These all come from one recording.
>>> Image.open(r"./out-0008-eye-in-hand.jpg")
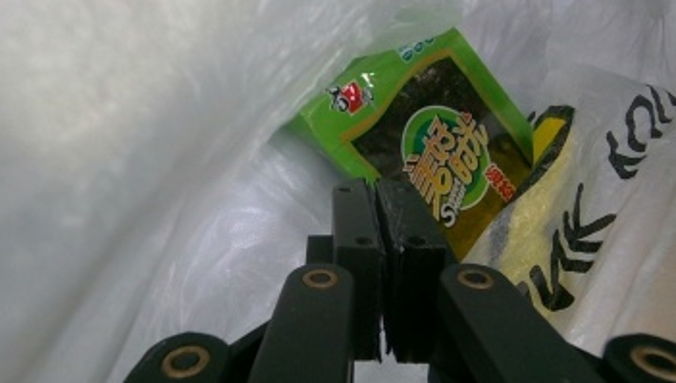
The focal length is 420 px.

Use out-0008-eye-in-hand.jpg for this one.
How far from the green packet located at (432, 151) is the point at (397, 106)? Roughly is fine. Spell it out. Twenty-seven millimetres
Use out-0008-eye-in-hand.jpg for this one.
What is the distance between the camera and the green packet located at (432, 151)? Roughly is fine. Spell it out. Two hundred one millimetres
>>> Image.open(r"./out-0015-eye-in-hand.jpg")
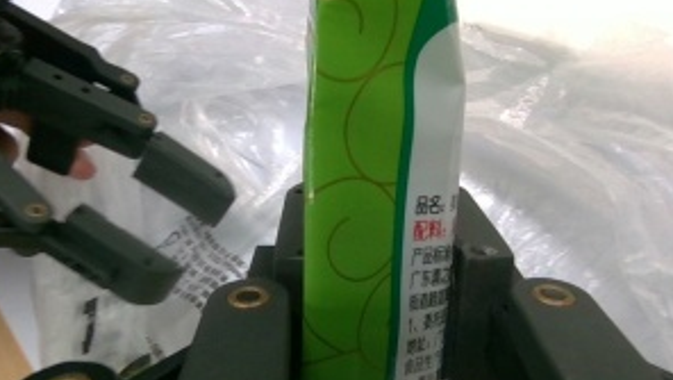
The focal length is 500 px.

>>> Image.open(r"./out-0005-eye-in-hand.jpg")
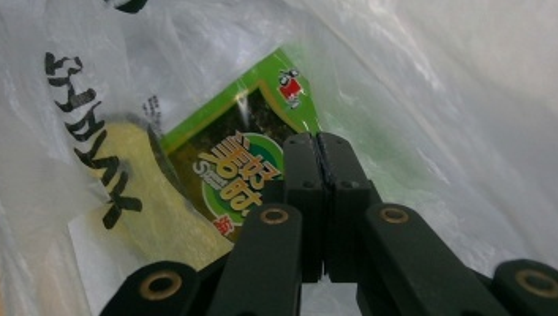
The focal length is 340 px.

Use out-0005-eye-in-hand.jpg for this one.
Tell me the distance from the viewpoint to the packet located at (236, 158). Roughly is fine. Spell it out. Two hundred five millimetres
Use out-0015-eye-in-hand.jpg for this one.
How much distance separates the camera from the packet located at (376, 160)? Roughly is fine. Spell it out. Sixty-nine millimetres
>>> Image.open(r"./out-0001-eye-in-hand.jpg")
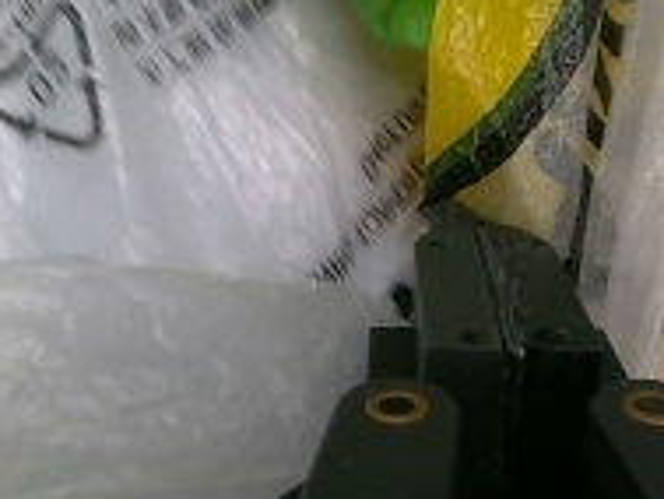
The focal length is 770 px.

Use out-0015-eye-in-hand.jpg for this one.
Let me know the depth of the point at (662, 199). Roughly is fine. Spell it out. One hundred seventy-five millimetres
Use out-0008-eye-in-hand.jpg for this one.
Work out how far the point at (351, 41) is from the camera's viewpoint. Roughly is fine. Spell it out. Two hundred nineteen millimetres
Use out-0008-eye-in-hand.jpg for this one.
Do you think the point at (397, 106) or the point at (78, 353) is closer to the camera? The point at (78, 353)
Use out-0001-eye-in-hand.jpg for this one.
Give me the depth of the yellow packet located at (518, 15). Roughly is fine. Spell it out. One hundred fifteen millimetres
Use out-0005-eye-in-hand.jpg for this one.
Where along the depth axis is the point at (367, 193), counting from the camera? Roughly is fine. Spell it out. Eighty millimetres
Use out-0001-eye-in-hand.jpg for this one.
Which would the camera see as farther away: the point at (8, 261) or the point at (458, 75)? The point at (458, 75)
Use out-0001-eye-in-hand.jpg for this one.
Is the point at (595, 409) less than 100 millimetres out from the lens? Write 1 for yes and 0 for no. 1
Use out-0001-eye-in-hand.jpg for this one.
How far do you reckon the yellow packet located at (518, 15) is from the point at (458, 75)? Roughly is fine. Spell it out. Thirteen millimetres
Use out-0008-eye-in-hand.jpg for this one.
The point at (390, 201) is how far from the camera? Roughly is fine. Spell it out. One hundred one millimetres
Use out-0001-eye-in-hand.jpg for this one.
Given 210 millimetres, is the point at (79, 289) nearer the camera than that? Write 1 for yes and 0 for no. 1
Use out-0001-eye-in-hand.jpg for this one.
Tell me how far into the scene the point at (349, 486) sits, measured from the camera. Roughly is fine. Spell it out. Sixty-four millimetres
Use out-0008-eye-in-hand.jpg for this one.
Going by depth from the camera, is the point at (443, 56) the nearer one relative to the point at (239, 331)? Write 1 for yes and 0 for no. 0
